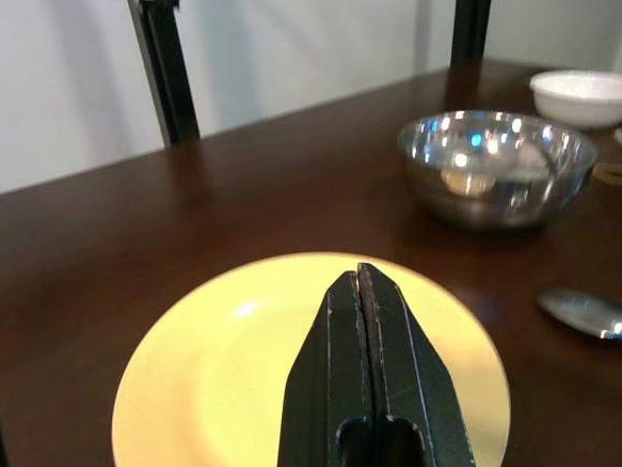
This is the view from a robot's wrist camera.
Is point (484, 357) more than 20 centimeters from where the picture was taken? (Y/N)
Y
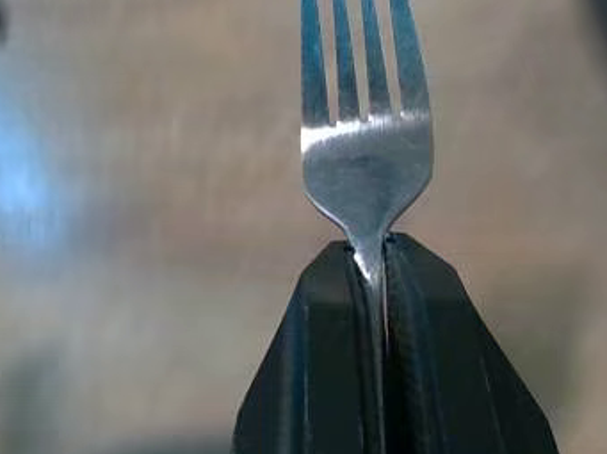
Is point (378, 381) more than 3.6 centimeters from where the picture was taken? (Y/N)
Y
